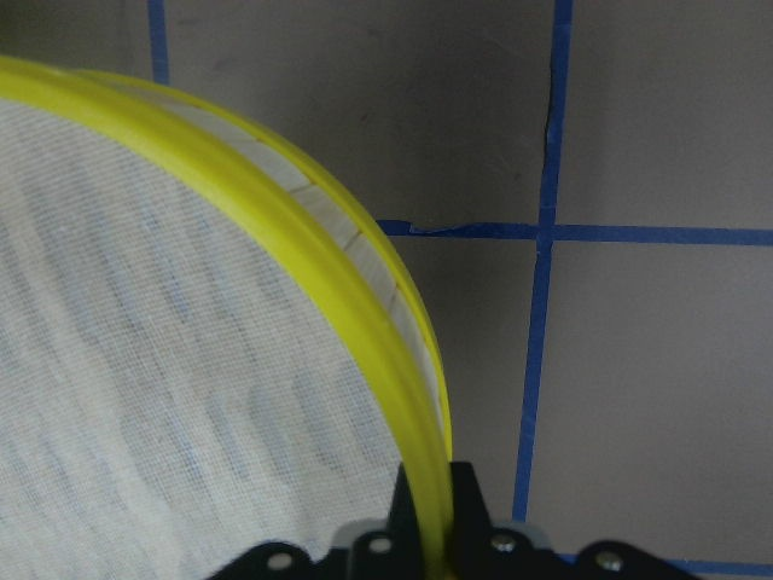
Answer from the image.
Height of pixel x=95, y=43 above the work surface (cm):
0.0
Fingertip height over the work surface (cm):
20.8
